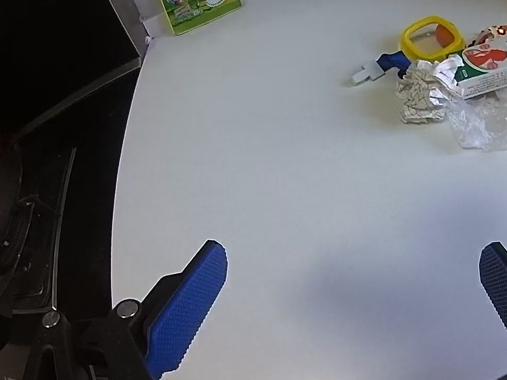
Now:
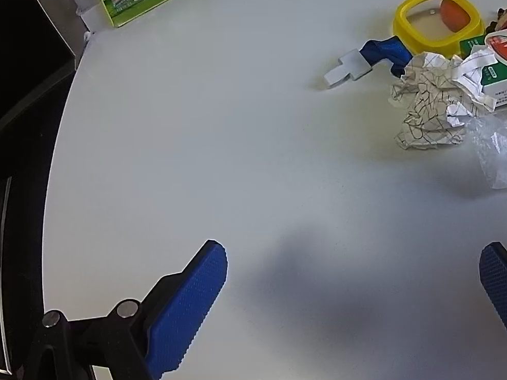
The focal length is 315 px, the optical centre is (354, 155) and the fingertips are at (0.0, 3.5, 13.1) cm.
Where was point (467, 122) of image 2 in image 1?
[444, 103]
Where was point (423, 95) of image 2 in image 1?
[416, 86]
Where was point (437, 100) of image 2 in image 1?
[424, 89]
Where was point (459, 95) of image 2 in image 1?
[439, 86]
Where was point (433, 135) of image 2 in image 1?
[423, 112]
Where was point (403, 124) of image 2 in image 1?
[403, 106]
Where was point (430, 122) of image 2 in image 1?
[420, 102]
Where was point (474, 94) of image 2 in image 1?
[448, 84]
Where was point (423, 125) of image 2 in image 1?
[416, 105]
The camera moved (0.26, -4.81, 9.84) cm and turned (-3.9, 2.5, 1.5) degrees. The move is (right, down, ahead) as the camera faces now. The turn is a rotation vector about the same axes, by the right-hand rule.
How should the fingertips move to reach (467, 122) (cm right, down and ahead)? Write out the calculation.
Match in image 1: (444, 103)
Lens distortion: small
Without the rotation = (444, 103) rotated by (3.9, -2.5, -1.5) degrees = (429, 79)
Disparity in y = 79 - 122 = -43 px
Pixels from centre = 79 - 155 = -76 px
Depth = (focal length × move down - pixels from centre × move ahead) / disparity = (315 × (-4.81) - (-76) × 9.84) / (-43) = (-1515.15 - (-747.84)) / (-43) = -767.31 / (-43) = 17.8 cm
Right of the camera ≈ 6.7 cm
Down from the camera ≈ -2.0 cm
From the fingertips = (right, down, depth) - fingertips = (6.7, -2.0, 17.8) - (0.0, 3.5, 13.1) = (6.7, -5.5, 4.7) cm
Between the fingers? no
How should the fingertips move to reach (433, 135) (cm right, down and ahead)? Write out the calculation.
Match in image 1: (423, 112)
Lens distortion: small
Without the rotation = (423, 112) rotated by (3.9, -2.5, -1.5) degrees = (408, 89)
Disparity in y = 89 - 135 = -46 px
Pixels from centre = 89 - 155 = -66 px
Depth = (focal length × move down - pixels from centre × move ahead) / disparity = (315 × (-4.81) - (-66) × 9.84) / (-46) = (-1515.15 - (-649.44)) / (-46) = -865.71 / (-46) = 18.8 cm
Right of the camera ≈ 4.9 cm
Down from the camera ≈ -1.3 cm
From the fingertips = (right, down, depth) - fingertips = (4.9, -1.3, 18.8) - (0.0, 3.5, 13.1) = (4.9, -4.8, 5.7) cm
Between the fingers? no
